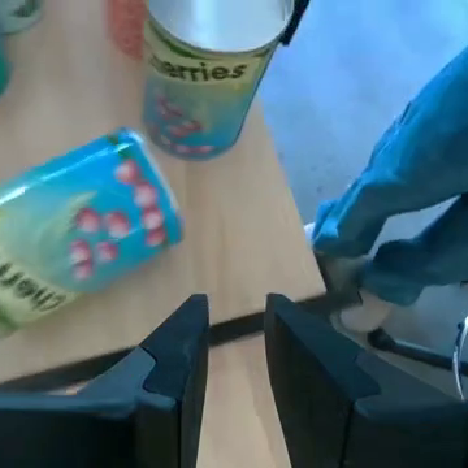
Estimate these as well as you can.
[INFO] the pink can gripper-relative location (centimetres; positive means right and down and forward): (-5.8, -9.0, 20.0)
